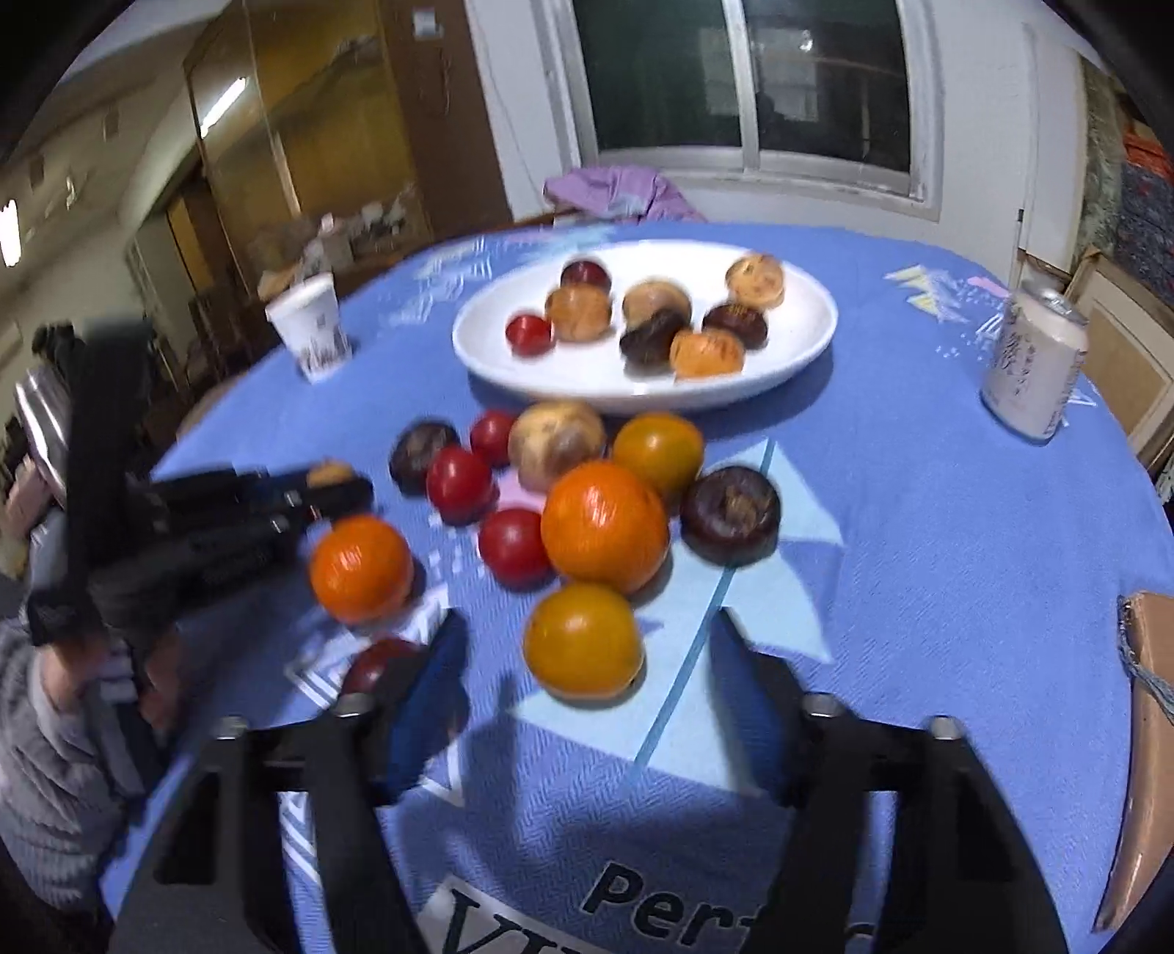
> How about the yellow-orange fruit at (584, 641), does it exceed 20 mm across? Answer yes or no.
yes
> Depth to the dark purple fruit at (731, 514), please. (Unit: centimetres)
The dark purple fruit at (731, 514) sits about 16.5 cm away.
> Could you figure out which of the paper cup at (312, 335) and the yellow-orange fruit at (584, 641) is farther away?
I'd go with the paper cup.
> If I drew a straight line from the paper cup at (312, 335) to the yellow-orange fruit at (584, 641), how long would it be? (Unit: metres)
Best guess: 0.376 m.
